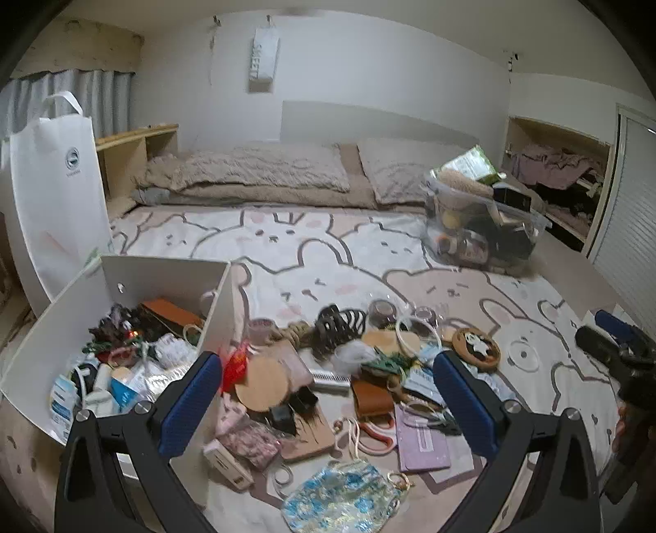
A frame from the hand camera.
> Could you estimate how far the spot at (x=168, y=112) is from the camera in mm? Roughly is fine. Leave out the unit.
912
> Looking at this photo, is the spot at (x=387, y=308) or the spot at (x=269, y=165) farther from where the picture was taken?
spot at (x=269, y=165)
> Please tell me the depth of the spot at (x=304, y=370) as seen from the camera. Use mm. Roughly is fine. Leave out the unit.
296
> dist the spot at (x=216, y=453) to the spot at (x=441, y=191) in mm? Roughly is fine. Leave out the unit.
663
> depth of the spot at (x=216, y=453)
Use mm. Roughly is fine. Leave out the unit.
179
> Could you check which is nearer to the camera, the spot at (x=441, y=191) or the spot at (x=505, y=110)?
spot at (x=441, y=191)
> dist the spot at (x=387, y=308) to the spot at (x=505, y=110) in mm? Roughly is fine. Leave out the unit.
1667
